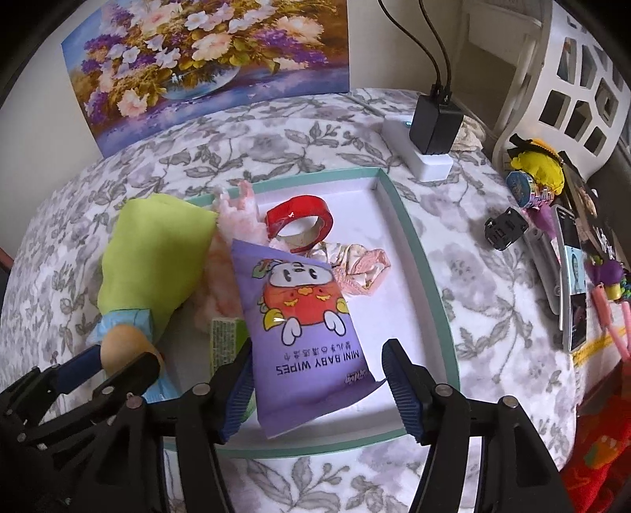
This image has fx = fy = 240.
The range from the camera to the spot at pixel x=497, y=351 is 17.2 centimetres.
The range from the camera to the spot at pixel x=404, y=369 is 8.4 centimetres.
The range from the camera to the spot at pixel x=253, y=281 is 11.4 centimetres.
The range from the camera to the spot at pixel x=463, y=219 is 23.3 centimetres.
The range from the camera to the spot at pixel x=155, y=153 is 32.5 centimetres.
